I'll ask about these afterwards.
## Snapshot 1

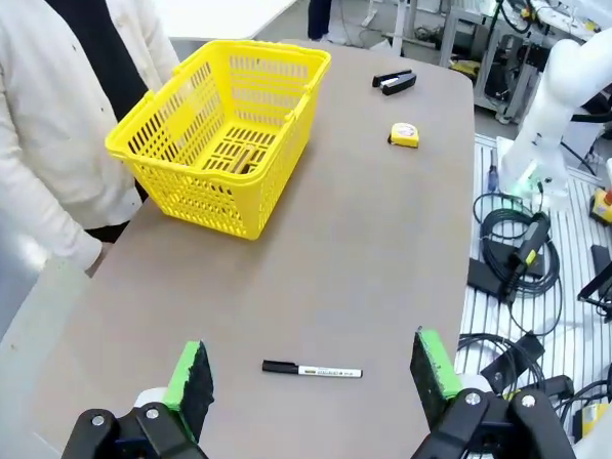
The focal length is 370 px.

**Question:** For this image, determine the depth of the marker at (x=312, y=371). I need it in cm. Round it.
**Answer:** 48 centimeters

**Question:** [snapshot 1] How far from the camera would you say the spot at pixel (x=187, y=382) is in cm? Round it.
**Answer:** 11 centimeters

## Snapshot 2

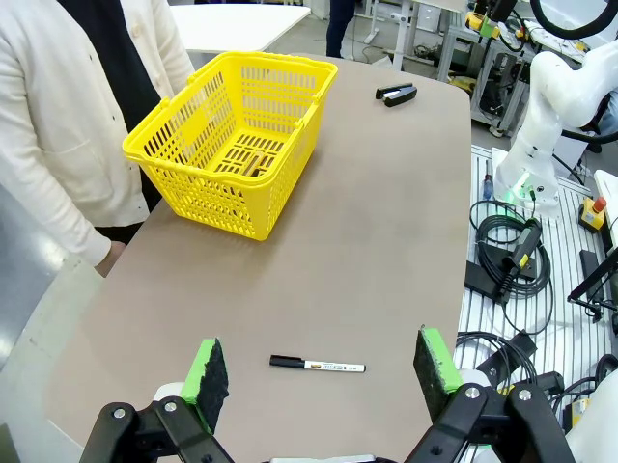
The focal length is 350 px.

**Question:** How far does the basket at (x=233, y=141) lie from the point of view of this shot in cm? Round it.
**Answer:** 75 centimeters

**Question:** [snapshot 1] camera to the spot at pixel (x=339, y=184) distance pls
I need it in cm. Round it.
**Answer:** 69 centimeters

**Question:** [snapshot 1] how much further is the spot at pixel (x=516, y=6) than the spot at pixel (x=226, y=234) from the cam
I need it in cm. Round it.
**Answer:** 121 centimeters

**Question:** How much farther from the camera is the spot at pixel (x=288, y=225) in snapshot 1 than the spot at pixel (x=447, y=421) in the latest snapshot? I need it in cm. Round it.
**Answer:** 55 centimeters

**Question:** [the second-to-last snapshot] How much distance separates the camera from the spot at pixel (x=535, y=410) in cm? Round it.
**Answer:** 8 centimeters

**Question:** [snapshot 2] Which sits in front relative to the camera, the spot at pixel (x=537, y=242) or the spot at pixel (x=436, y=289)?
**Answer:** The spot at pixel (x=436, y=289)

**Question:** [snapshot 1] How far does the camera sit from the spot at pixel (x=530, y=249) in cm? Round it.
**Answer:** 72 centimeters

